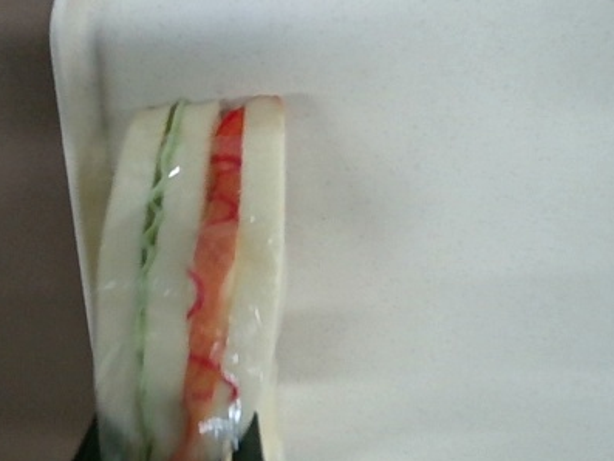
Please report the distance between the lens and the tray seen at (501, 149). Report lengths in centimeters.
20.4 centimeters
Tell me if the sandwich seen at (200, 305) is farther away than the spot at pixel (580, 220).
No
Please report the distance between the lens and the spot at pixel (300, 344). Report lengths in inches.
8.9 inches
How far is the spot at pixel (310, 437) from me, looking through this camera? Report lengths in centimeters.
24.1 centimeters
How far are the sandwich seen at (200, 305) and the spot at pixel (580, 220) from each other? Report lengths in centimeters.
14.6 centimeters
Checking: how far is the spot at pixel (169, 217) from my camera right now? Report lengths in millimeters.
138 millimeters
